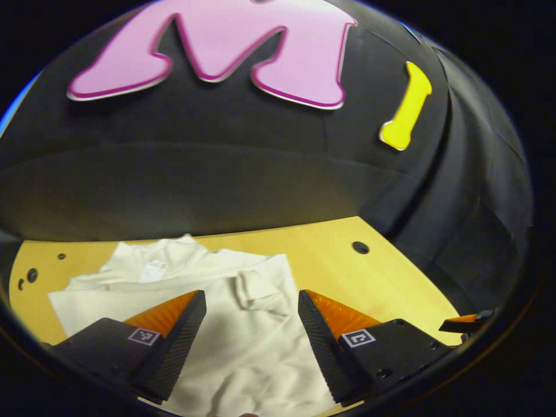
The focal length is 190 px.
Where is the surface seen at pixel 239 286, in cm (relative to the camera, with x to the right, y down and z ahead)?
(-5.9, 14.2, 26.7)

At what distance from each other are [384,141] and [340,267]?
1.075ft

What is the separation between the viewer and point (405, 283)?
0.351 meters

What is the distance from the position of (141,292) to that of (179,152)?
10.66 inches

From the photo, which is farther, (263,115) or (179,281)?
(179,281)

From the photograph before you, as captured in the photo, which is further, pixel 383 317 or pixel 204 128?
pixel 383 317

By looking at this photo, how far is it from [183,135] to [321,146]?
0.206 m

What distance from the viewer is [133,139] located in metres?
0.157

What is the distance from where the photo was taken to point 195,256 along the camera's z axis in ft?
1.081

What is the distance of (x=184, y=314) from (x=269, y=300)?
0.678 ft

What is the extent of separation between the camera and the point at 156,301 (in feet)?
0.719

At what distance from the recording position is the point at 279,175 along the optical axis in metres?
0.300

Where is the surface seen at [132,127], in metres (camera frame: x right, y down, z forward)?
(-0.164, -0.110, 0.145)

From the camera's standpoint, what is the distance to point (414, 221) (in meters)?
0.662

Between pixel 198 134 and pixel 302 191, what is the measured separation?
0.745ft

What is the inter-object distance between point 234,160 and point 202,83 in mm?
130

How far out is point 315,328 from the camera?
0.089 m

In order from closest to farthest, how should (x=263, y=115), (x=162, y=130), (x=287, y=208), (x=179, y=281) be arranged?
(x=162, y=130) < (x=263, y=115) < (x=179, y=281) < (x=287, y=208)

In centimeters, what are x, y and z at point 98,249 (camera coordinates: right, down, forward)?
(-39.4, 10.4, 25.4)

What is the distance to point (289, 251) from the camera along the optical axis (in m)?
0.408

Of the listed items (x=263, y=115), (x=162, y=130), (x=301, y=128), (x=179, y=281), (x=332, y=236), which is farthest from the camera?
(x=332, y=236)

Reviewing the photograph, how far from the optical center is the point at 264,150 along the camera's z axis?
25.0 centimetres

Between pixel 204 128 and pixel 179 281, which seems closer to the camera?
pixel 204 128
